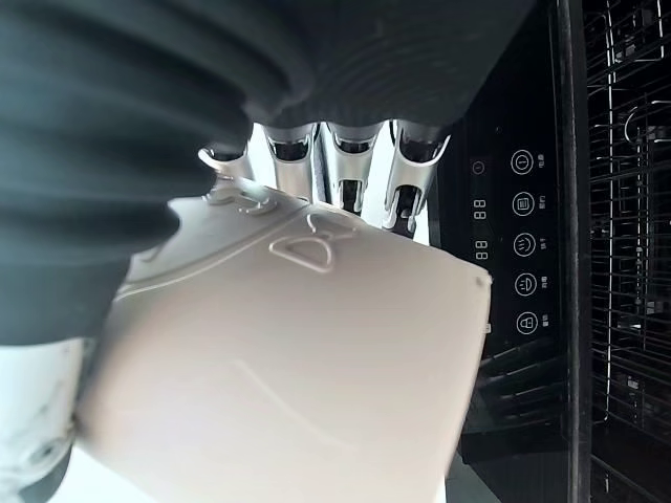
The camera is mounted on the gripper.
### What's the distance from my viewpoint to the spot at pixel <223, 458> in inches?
Around 2.9 in.

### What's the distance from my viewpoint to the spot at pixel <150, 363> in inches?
Around 3.0 in.

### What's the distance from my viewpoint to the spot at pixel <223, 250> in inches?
Around 3.5 in.

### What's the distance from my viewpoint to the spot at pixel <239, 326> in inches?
Around 3.1 in.

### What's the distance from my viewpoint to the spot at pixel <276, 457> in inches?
Around 2.9 in.

